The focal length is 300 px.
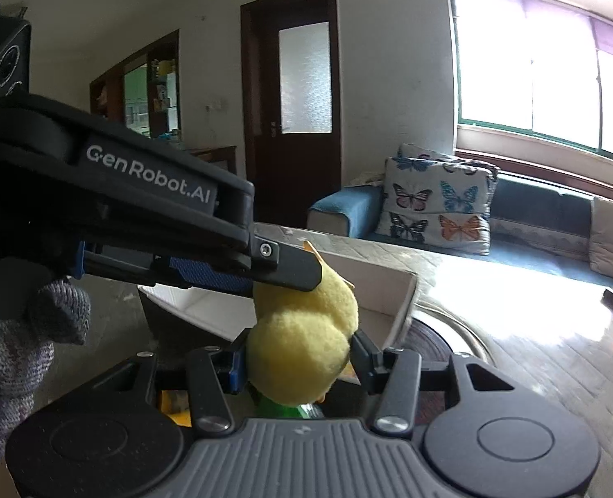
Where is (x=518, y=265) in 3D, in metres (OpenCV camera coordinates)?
(1.046, 0.068, 1.239)

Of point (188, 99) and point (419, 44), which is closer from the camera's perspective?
point (419, 44)

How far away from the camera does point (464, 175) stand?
4.699 ft

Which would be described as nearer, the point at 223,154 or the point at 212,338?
the point at 212,338

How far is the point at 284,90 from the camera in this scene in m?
2.420

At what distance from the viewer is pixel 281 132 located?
8.376ft

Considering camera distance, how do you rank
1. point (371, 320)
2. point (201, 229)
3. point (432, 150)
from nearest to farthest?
point (201, 229), point (371, 320), point (432, 150)

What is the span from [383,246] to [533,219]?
147.3 cm

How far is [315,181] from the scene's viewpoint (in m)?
2.434

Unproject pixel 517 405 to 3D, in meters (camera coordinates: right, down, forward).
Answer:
(0.052, 0.037, 0.054)

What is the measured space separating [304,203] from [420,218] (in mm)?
1216

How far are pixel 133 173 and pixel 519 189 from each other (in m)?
1.934

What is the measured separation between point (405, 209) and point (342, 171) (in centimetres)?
72.4

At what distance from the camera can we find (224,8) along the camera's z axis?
203.8 cm

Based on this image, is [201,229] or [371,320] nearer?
[201,229]

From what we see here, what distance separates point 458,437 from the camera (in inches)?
1.93

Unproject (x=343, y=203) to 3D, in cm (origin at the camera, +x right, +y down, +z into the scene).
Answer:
(17.3, -21.1, 140.4)

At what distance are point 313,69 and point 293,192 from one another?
109.3cm

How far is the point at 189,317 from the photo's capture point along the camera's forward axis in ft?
0.887

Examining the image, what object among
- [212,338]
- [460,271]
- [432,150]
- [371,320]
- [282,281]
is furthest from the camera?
[432,150]

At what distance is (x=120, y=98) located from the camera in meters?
3.395

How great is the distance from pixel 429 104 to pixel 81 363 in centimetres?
207.2

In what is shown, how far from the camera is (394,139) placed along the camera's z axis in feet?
6.182
